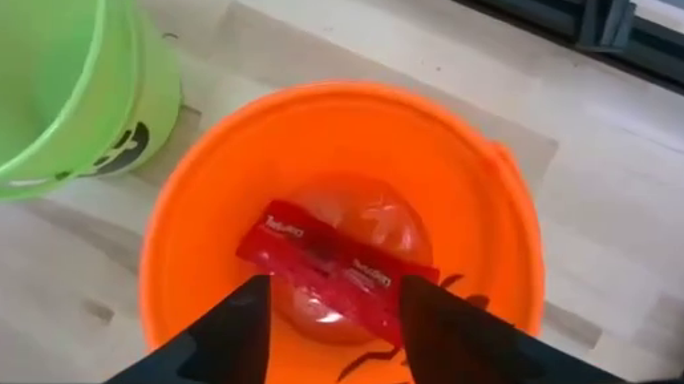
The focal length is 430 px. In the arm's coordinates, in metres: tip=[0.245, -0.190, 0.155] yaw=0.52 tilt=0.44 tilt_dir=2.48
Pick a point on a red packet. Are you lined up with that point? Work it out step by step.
Red packet: at (349, 274)
Where the gripper would land: (365, 269)
Offset right in the picture ≈ -0.009 m
Offset up in the picture ≈ -0.003 m
Picture right, in the arm's axes = (cos(yaw), sin(yaw)) = (cos(0.52), sin(0.52)) = (0.868, 0.497)
Picture up, in the arm's axes = (-sin(yaw), cos(yaw)) = (-0.497, 0.868)
Move = offset right * picture right + offset up * picture up = -0.009 * (0.868, 0.497) + (-0.003) * (-0.497, 0.868) = (-0.006, -0.007) m
New position = tip + move = (0.245, -0.190) + (-0.006, -0.007) = (0.239, -0.197) m
Length of the move = sqrt((-0.006)^2 + (-0.007)^2) = 0.009 m
Lined up (within 0.02 m)? 0.009 < 0.02, so yes
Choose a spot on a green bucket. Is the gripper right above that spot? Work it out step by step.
Green bucket: at (31, 80)
Where the gripper would land: (365, 269)
Offset right in the picture ≈ -0.221 m
Offset up in the picture ≈ 0.124 m
Picture right, in the arm's axes = (cos(yaw), sin(yaw)) = (cos(0.52), sin(0.52)) = (0.868, 0.497)
Picture up, in the arm's axes = (-sin(yaw), cos(yaw)) = (-0.497, 0.868)
Move = offset right * picture right + offset up * picture up = -0.221 * (0.868, 0.497) + 0.124 * (-0.497, 0.868) = (-0.253, -0.002) m
New position = tip + move = (0.245, -0.190) + (-0.253, -0.002) = (-0.008, -0.192) m
Length of the move = sqrt((-0.253)^2 + (-0.002)^2) = 0.253 m
Lined up (within 0.02 m)? 0.253 >= 0.02, so no
